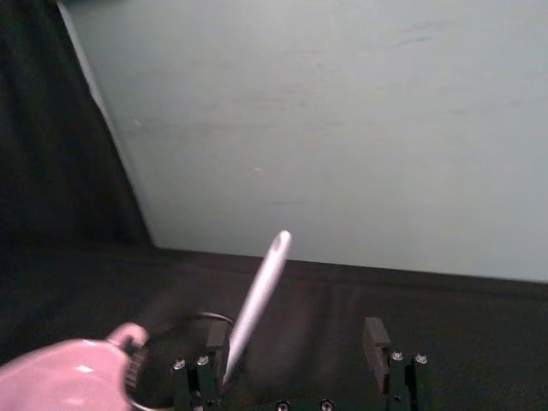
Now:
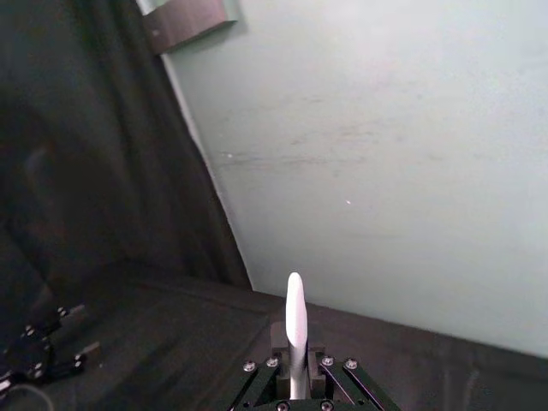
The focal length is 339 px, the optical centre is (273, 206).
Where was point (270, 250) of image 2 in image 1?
[181, 223]
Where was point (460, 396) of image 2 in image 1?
[346, 306]
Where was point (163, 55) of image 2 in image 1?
[60, 5]
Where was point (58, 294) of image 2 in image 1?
out of view
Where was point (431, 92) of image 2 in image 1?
[328, 60]
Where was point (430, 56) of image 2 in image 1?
[327, 26]
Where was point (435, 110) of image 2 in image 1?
[332, 77]
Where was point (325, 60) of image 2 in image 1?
[234, 25]
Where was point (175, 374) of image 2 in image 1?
[70, 327]
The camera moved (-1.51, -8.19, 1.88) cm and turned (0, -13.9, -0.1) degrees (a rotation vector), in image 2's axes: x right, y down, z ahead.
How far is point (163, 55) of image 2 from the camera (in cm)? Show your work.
Match in image 1: (60, 5)
Lens distortion: small
Corrected for the turn = (60, 5) rotated by (0, 13.9, 0.1) degrees = (162, 27)
Parallax in y = 27 - 55 = -28 px
Pixels from centre = 27 - 206 = -179 px
Depth = (focal length × move down - pixels from centre × move ahead) / parallax = (339 × (-8.19) - (-179) × 1.88) / (-28) = (-2776.41 - (-336.52)) / (-28) = -2439.89 / (-28) = 87.1 cm
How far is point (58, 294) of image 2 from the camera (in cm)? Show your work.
Match in image 1: out of view, so can't triangulate
Estimated depth ≈ 85.8 cm
